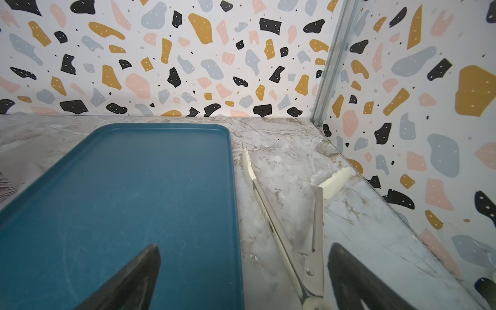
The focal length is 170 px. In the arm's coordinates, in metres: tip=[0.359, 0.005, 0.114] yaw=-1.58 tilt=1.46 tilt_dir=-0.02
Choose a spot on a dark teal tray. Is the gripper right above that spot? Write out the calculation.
Dark teal tray: at (140, 187)
Going straight down, the gripper lands: below the image
Offset right in the image ≈ -0.139 m
Offset up in the image ≈ 0.132 m
Image right, in the arm's axes = (cos(yaw), sin(yaw)) = (cos(-1.58), sin(-1.58)) = (-0.009, -1.000)
Image up, in the arm's axes = (-sin(yaw), cos(yaw)) = (1.000, -0.009)
Move = offset right × image right + offset up × image up = -0.139 × (-0.009, -1.000) + 0.132 × (1.000, -0.009) = (0.133, 0.138) m
Goal = tip + move = (0.359, 0.005) + (0.133, 0.138) = (0.492, 0.143) m
Distance to move = √(0.133² + 0.138²) = 0.192 m
Lined up (within 0.02 m)? 0.192 ≥ 0.02, so no
